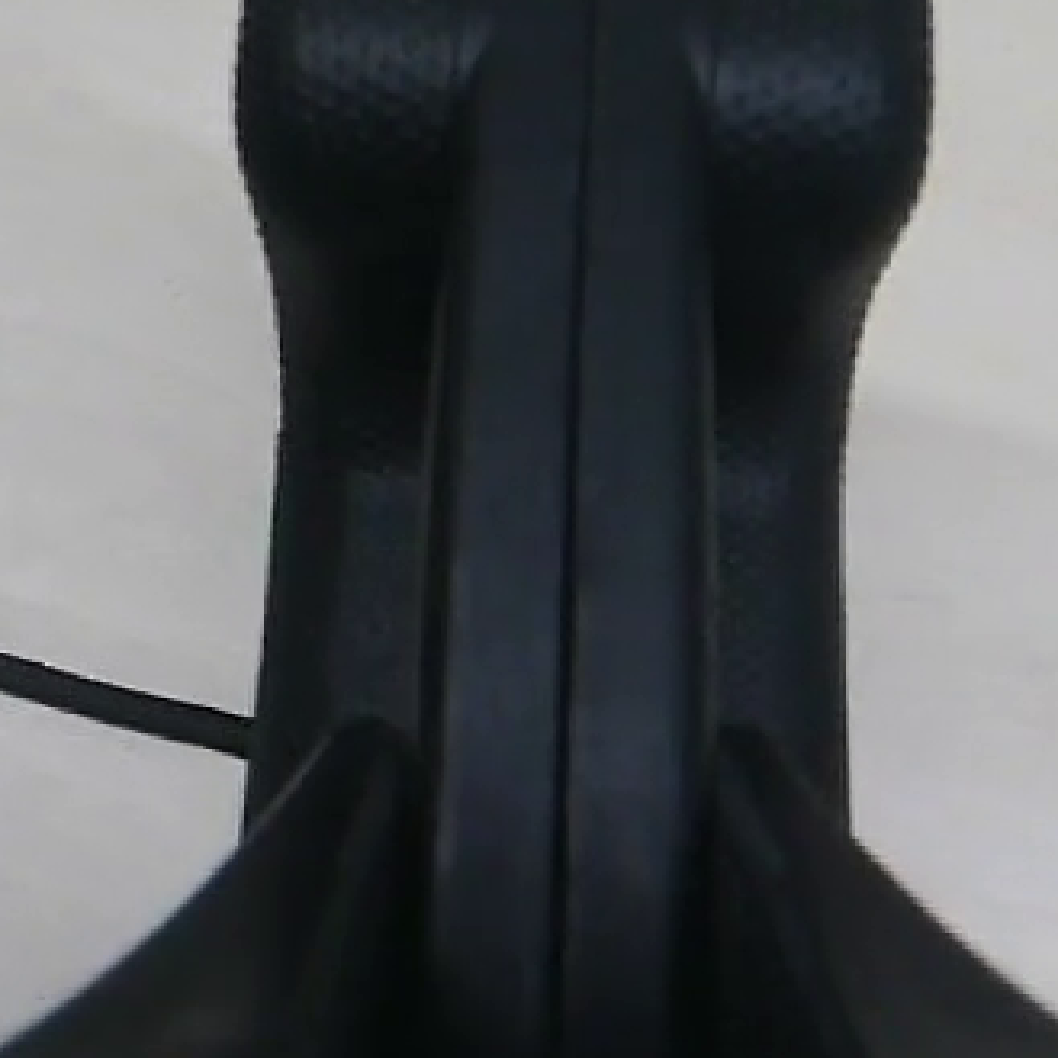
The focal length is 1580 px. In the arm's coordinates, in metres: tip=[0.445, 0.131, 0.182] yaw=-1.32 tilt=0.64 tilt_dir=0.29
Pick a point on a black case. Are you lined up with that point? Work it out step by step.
Black case: pixel (577, 246)
Going straight down, the gripper lands at: (524, 916)
Error right in the image ≈ 0.003 m
Error up in the image ≈ 0.048 m
Image right, in the arm's axes = (cos(yaw), sin(yaw)) = (cos(-1.32), sin(-1.32)) = (0.248, -0.969)
Image up, in the arm's axes = (-sin(yaw), cos(yaw)) = (0.969, 0.248)
Move = error right * image right + error up * image up = 0.003 * (0.248, -0.969) + 0.048 * (0.969, 0.248) = (0.047, 0.009) m
New position = tip + move = (0.445, 0.131) + (0.047, 0.009) = (0.492, 0.140) m
Distance to move = sqrt(0.047^2 + 0.009^2) = 0.048 m
Lined up (within 0.02 m)? 0.048 >= 0.02, so no
